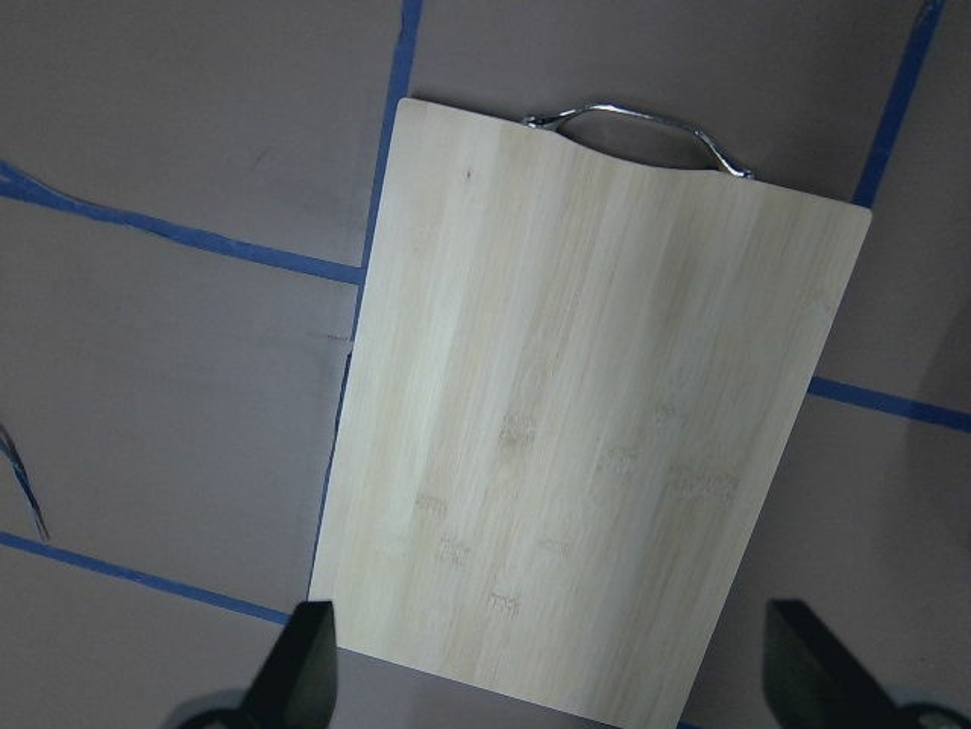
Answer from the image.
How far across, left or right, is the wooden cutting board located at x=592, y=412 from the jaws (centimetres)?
Right: 4.2 centimetres.

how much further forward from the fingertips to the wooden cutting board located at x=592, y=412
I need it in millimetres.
~229 millimetres.

